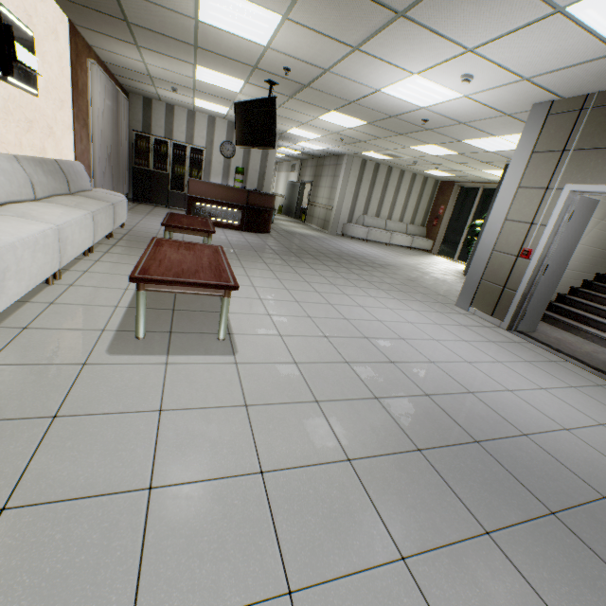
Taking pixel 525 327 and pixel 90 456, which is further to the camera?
pixel 525 327

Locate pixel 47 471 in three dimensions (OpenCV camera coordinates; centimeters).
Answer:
(-111, 73, 131)

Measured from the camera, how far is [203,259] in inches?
120

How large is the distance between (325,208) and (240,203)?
644cm

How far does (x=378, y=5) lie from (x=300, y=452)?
4.22 metres

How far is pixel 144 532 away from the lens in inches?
45.9

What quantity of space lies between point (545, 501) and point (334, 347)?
1.80 m

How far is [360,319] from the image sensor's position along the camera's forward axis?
12.8 ft

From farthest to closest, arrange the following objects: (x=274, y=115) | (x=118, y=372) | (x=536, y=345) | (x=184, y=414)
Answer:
(x=274, y=115)
(x=536, y=345)
(x=118, y=372)
(x=184, y=414)

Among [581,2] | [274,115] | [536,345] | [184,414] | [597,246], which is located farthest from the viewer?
[597,246]

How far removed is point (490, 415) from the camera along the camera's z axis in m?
2.41

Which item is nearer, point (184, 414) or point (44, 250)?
point (184, 414)

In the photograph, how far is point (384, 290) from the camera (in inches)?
223

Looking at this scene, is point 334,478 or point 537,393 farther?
point 537,393

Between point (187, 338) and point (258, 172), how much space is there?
10.5 m

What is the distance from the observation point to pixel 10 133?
370 centimetres

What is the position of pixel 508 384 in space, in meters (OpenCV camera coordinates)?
(2.03, 0.81, 2.98)

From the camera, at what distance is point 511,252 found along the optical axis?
4742 mm

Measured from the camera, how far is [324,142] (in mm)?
10969

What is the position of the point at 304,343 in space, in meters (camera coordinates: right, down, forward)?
(0.01, 0.39, 2.95)

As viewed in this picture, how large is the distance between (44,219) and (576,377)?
598 centimetres

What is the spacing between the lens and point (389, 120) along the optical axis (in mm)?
6840

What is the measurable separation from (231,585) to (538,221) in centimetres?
543
